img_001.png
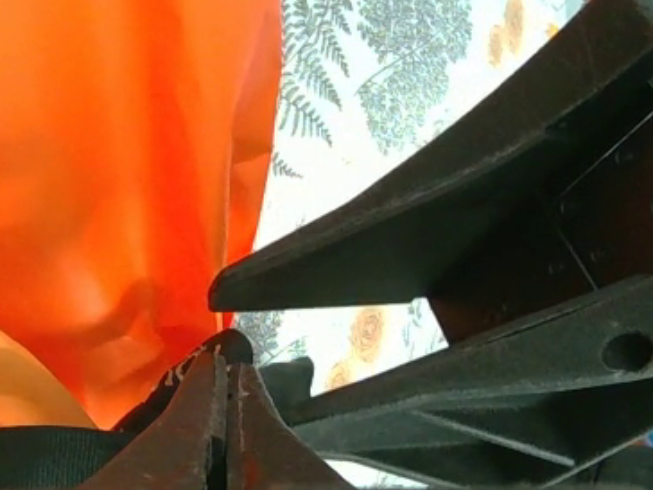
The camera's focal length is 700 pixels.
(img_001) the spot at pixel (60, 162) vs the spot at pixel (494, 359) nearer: the spot at pixel (494, 359)
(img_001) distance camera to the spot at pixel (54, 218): 18.9 cm
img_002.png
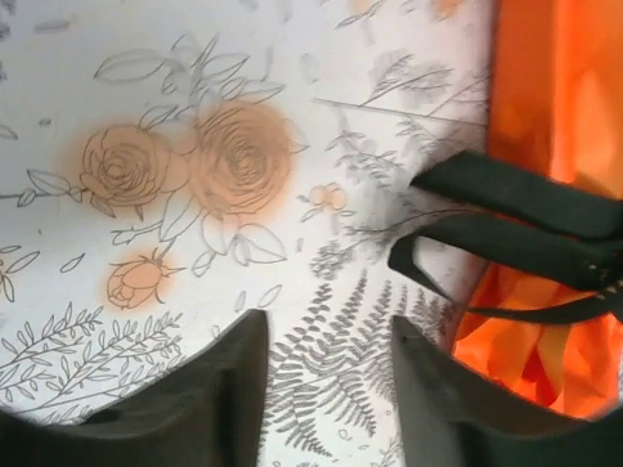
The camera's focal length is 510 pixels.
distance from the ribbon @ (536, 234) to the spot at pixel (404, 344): 15.2 cm
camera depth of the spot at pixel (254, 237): 19.8 cm
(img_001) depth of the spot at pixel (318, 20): 34.1 cm
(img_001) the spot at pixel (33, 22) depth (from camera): 18.1 cm
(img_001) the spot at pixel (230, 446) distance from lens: 9.4 cm
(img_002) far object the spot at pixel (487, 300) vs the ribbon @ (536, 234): the spot at pixel (487, 300)
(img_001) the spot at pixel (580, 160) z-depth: 18.2 cm
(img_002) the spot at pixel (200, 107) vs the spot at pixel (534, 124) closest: the spot at pixel (200, 107)
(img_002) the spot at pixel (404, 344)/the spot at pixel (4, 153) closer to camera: the spot at pixel (404, 344)
